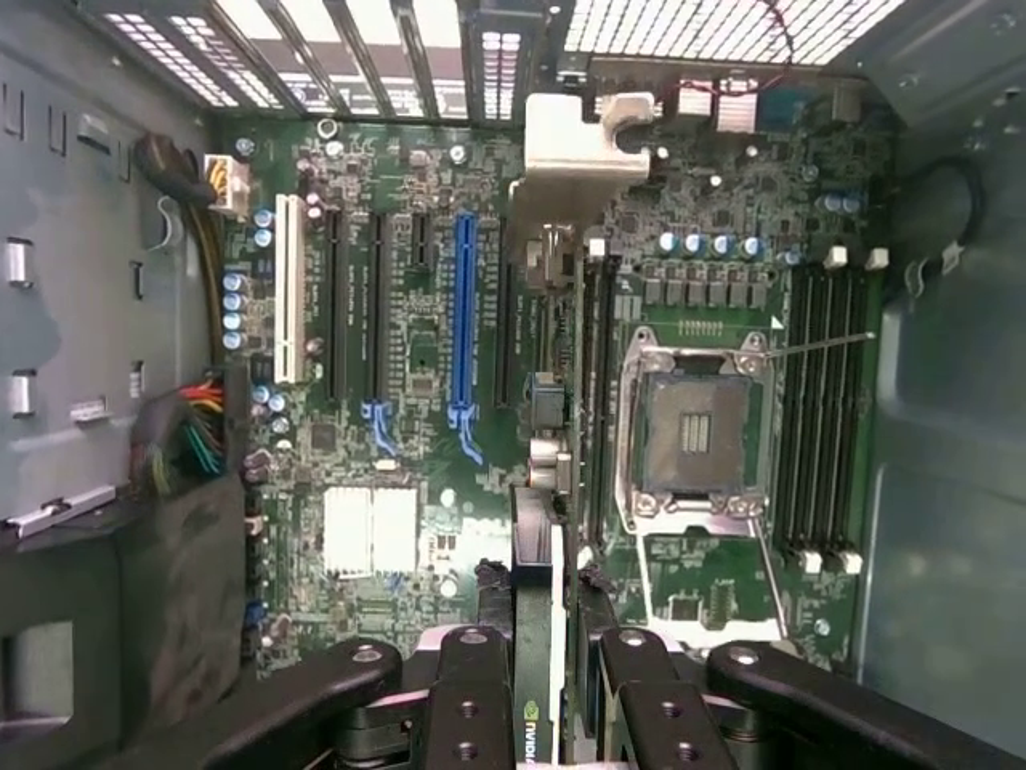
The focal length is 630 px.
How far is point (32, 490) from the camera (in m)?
0.190
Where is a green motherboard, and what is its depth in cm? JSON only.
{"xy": [387, 461], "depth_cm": 30.9}
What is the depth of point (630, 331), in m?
0.308
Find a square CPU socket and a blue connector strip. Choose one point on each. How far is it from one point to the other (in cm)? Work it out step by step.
Square CPU socket: at (696, 416), depth ≈ 31.2 cm
Blue connector strip: at (460, 400), depth ≈ 30.0 cm
Gap across the image ≈ 11.6 cm
Depth gap = 31.2 − 30.0 = 1.2 cm
Straight-line distance = √(gap across the image² + depth gap²) = √(11.6² + 1.2²) = 11.7 cm
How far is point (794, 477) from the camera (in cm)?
31.6
